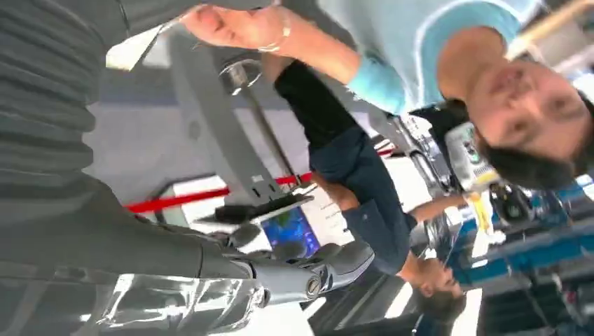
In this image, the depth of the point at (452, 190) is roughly 71.4 inches.
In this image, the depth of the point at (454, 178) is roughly 70.2 inches.
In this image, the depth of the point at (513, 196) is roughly 67.5 inches.
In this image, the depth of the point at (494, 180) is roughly 65.4 inches.
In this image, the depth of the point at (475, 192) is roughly 67.3 inches.
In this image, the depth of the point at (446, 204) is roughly 68.6 inches.
